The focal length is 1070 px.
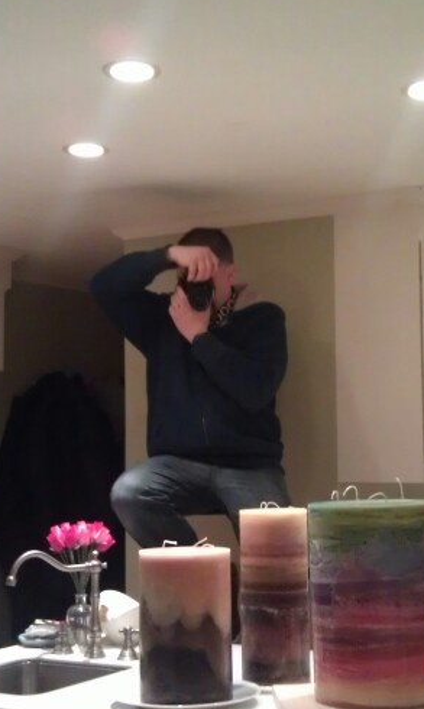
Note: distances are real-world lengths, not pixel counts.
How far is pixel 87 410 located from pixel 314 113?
106 inches

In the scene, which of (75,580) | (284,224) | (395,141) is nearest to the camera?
(75,580)

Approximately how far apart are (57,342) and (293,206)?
1.98 metres

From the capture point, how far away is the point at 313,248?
373cm

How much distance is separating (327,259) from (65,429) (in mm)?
1849

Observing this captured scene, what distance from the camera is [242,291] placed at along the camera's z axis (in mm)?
3575

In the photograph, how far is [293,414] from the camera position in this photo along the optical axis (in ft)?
12.3

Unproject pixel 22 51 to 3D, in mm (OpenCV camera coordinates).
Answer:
(-407, -652, 2312)

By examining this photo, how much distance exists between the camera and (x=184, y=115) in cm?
273

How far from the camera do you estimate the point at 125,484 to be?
3.24m

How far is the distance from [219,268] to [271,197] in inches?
14.1

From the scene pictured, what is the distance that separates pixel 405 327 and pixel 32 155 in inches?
52.3

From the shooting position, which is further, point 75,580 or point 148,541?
point 148,541

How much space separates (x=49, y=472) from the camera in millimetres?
4908

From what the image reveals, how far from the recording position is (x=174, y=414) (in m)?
3.40

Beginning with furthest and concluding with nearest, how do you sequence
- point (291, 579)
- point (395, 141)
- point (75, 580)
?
point (395, 141)
point (75, 580)
point (291, 579)

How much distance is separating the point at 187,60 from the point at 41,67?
13.1 inches

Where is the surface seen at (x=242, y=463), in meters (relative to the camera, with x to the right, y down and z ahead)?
(0.10, 0.35, 3.38)

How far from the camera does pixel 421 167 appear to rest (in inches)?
128

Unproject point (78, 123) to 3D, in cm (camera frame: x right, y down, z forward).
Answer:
(-35, -60, 281)

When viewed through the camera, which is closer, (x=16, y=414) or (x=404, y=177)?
(x=404, y=177)

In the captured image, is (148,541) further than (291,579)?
Yes

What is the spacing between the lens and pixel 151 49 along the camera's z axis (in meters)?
2.29
